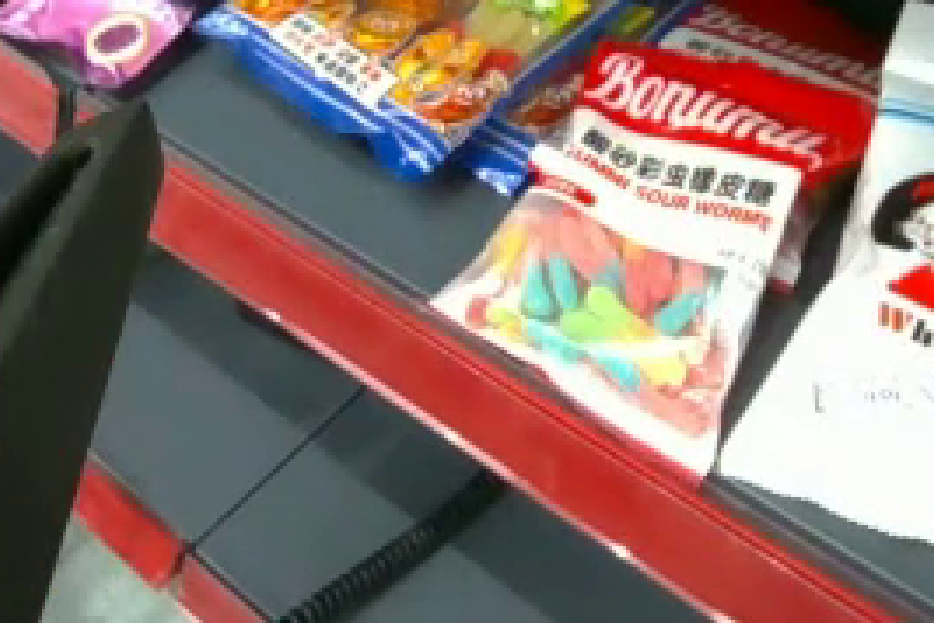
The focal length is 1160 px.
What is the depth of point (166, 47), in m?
0.582
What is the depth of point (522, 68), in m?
0.532
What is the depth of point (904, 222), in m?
0.435
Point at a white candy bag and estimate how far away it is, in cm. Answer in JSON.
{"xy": [932, 421], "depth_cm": 40.0}
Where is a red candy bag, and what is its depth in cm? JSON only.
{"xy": [613, 285], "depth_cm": 45.2}
